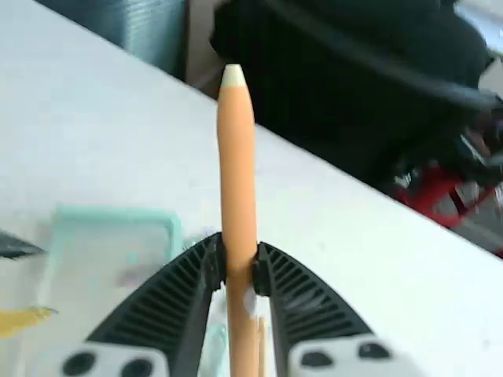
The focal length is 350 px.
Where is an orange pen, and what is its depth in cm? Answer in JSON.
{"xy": [234, 118], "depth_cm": 11.7}
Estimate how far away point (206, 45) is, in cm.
127.9
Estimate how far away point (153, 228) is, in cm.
39.9
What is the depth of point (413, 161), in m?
0.725
